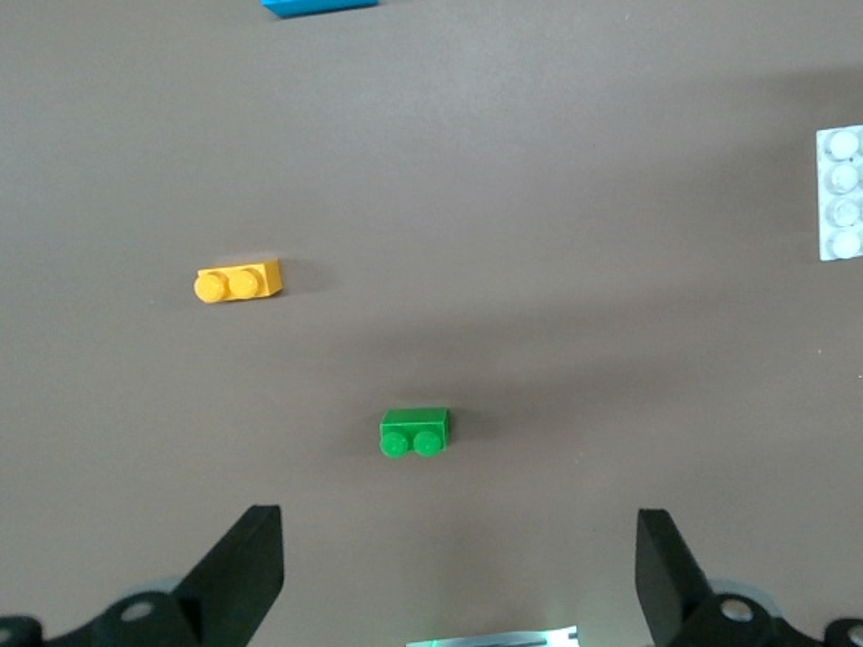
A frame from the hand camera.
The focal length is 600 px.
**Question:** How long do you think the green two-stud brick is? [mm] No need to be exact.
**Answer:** approximately 65 mm

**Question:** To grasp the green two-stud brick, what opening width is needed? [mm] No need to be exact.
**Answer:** approximately 43 mm

